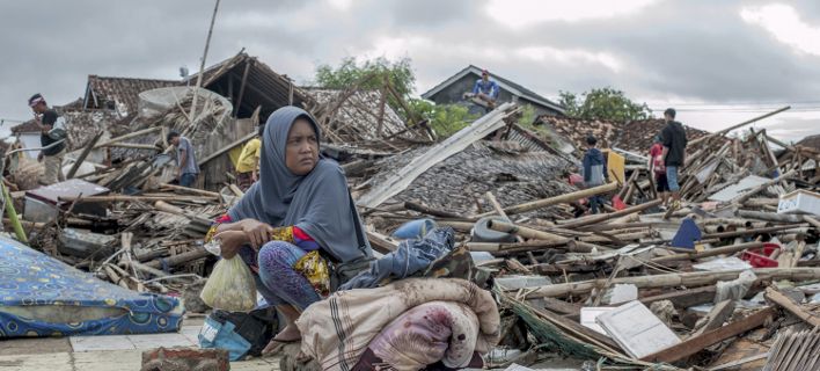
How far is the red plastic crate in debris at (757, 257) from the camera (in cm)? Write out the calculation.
Edges: (739, 256), (777, 256)
Physical size ≈ 31.0 cm
Size in pixels = 777 - 739 = 38 px
Focal length ≈ 940 px
Depth = focal length · physical size / size in pixels = 940 · 31.0 / 38 = 766.8 cm
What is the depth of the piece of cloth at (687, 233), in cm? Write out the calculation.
Edges: (693, 217), (676, 248)
Physical size ≈ 30.2 cm
Size in pixels = √((693 - 676)² + (248 - 217)²) = 35 px
Depth = focal length · physical size / size in pixels = 940 · 30.2 / 35 = 811.1 cm
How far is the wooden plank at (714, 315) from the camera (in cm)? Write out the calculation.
Edges: (729, 299), (693, 336)
Physical size ≈ 27.7 cm
Size in pixels = √((729 - 693)² + (336 - 299)²) = 52 px
Depth = focal length · physical size / size in pixels = 940 · 27.7 / 52 = 500.7 cm
